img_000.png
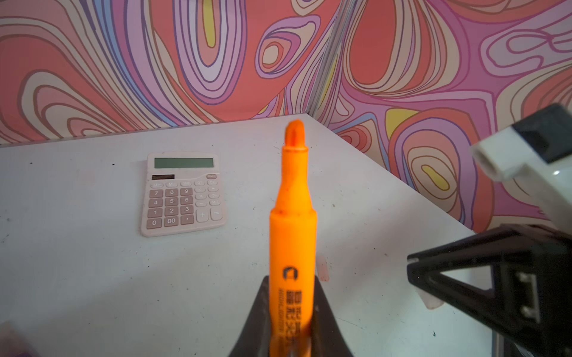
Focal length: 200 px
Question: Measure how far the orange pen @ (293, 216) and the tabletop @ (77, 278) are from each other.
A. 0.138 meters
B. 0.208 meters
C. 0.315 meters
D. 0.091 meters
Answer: C

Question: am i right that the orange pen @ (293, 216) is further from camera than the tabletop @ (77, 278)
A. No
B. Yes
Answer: A

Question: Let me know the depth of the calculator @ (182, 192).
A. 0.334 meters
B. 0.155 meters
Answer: A

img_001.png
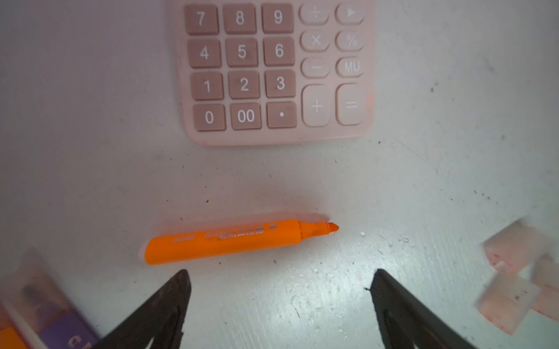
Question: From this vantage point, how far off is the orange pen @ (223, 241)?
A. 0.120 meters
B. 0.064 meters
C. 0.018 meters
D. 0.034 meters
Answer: A

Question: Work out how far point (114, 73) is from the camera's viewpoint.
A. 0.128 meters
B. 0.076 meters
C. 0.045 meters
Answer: A

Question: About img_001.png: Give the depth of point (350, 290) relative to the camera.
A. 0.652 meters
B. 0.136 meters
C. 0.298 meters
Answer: B

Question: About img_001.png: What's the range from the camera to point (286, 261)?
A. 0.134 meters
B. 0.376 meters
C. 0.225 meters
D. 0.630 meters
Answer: A

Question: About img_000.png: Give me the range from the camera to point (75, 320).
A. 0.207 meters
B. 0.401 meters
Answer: A

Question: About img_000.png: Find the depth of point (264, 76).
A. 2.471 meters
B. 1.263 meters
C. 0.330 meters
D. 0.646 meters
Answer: D

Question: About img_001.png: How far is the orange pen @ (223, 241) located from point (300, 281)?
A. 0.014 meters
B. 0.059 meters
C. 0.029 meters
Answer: B

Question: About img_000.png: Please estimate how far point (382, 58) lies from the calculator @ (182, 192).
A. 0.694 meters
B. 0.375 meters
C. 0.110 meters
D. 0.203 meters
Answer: A

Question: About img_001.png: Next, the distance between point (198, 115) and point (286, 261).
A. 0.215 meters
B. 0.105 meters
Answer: B

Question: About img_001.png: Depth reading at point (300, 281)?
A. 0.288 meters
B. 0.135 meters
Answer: B

